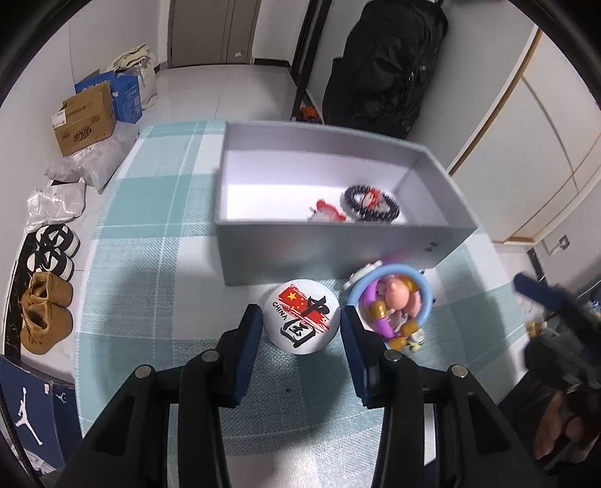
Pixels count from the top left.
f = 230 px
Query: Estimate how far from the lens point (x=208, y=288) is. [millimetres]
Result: 138 millimetres or so.
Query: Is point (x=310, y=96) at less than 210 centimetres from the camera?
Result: yes
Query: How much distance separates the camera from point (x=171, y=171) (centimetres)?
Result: Looks like 18.3 centimetres.
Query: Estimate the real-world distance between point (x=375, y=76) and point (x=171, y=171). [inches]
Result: roughly 16.5 inches
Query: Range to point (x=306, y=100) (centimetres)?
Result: Close to 114.2 centimetres.
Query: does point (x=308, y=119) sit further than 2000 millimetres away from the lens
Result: no
